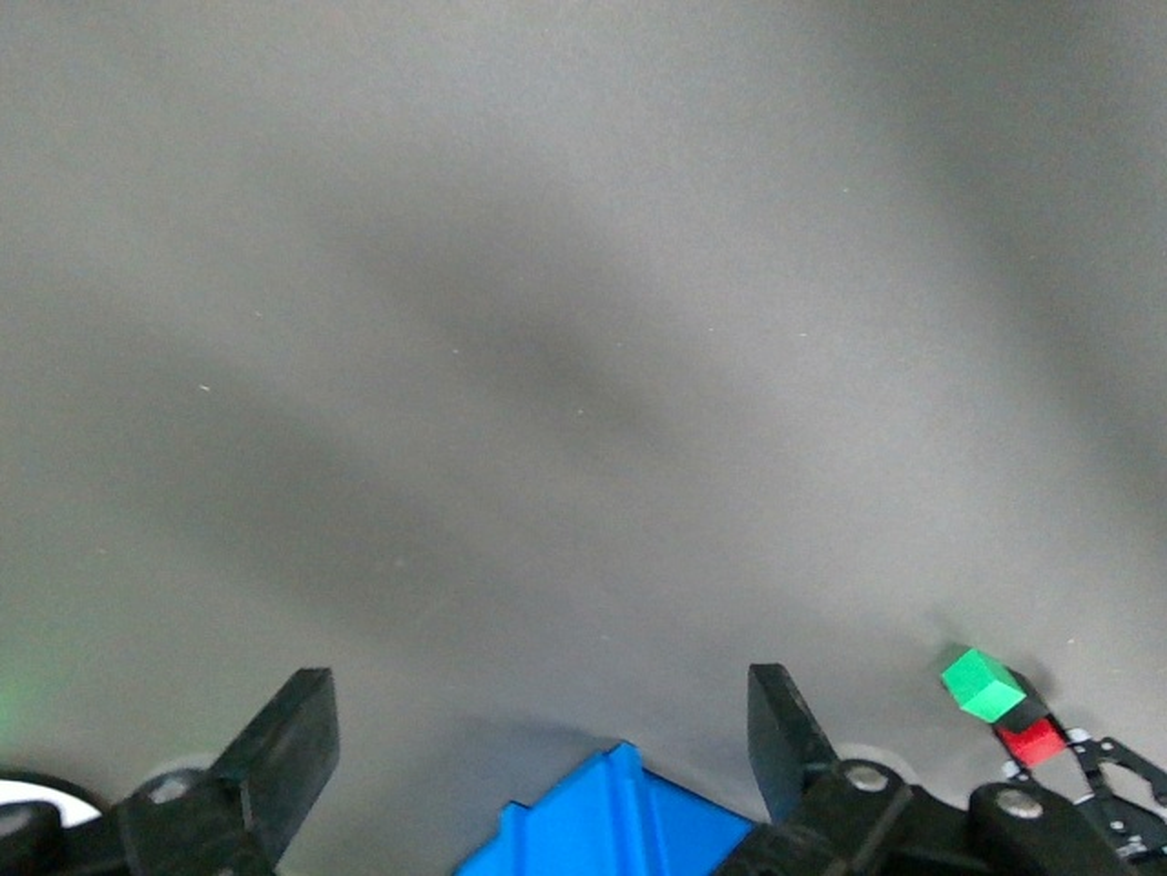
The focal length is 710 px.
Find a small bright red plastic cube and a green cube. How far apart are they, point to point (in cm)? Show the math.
Small bright red plastic cube: pixel (1034, 743), depth: about 54.1 cm
Green cube: pixel (981, 685), depth: about 53.0 cm
Offset in the image plane: about 6.8 cm
Depth offset = 54.1 - 53.0 = 1.1 cm
Distance = sqrt(offset in the image plane^2 + depth offset^2) = sqrt(6.8^2 + 1.1^2) = 6.9 cm
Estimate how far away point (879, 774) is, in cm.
10.4
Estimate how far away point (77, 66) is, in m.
0.314
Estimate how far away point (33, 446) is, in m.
0.404
